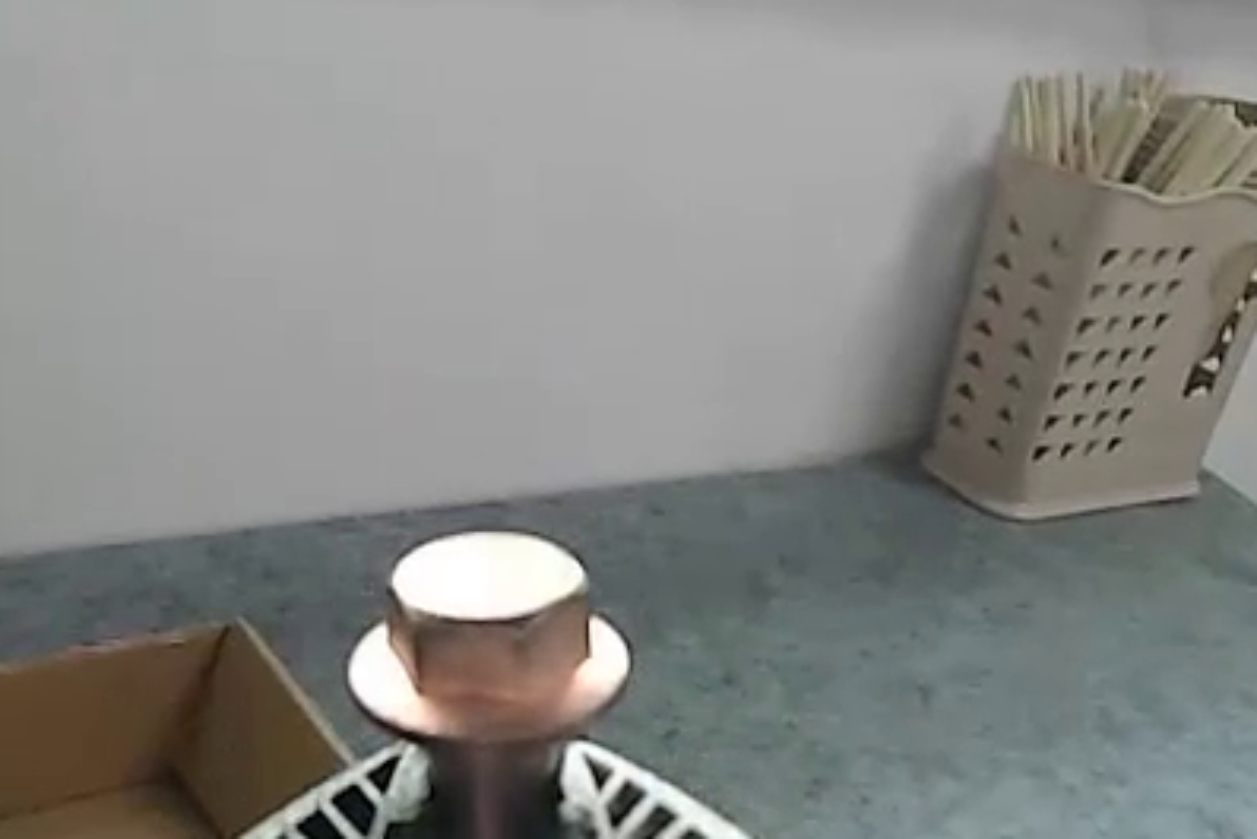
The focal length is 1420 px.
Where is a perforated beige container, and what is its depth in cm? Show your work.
Position in the image: (1119, 302)
Edges: (1071, 512), (1150, 199)
Size in the image = sqrt((1150 - 1071)**2 + (512 - 199)**2) = 323 px
Physical size ~ 15.0 cm
Distance = focal length * physical size / size in the image = 1420 * 15.0 / 323 = 65.9 cm
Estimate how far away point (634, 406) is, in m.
0.61
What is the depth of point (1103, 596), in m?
0.61
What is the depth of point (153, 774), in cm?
41.1
